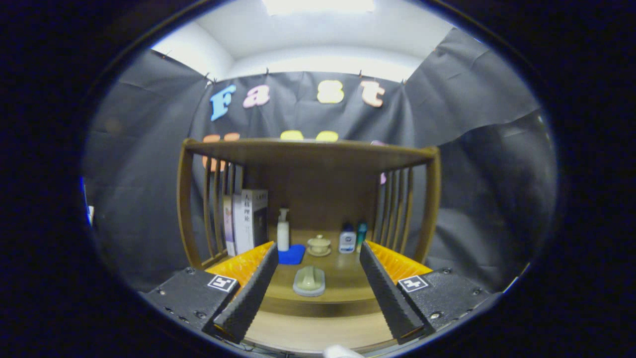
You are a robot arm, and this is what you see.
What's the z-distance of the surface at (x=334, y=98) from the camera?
101.3 cm
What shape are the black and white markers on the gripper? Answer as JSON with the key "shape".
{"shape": "square"}
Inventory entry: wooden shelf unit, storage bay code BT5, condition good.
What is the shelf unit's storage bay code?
The shelf unit's storage bay code is BT5.
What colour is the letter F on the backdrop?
Blue
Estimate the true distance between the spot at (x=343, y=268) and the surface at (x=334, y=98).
116.6 cm
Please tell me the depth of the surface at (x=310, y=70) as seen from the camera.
106.7 cm
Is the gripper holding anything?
No, the gripper's jaws are open and nothing is held between them.
